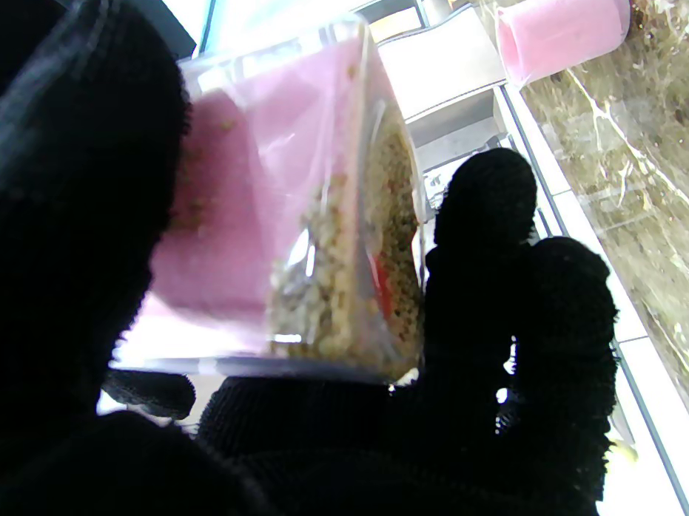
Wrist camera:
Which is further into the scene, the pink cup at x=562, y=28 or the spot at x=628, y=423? Probably the spot at x=628, y=423.
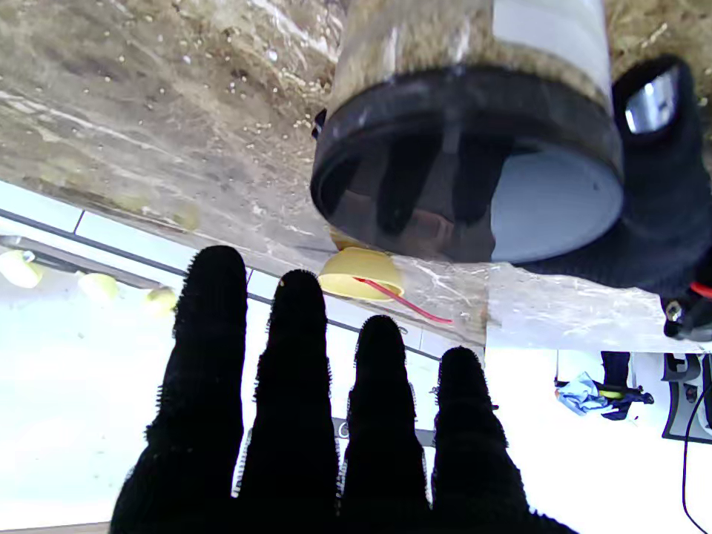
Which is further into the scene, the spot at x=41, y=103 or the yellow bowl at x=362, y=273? Probably the yellow bowl at x=362, y=273.
